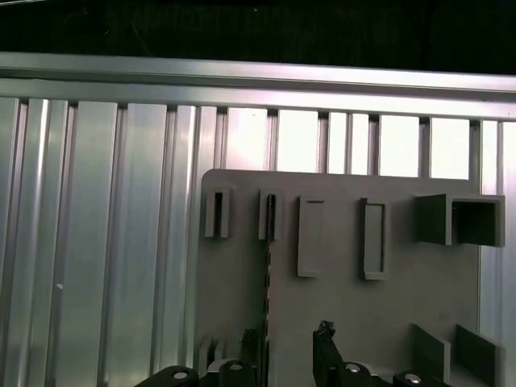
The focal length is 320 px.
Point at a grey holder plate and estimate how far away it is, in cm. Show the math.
Pixel: (353, 265)
Opposite edges: (199, 277), (478, 281)
Apparent size = √((478 − 199)² + (281 − 277)²) = 279 px
Physical size ≈ 20.8 cm
Distance = focal length × physical size / apparent size = 320 × 20.8 / 279 = 23.9 cm
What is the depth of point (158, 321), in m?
0.242
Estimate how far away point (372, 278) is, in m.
0.224
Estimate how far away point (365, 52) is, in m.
1.036
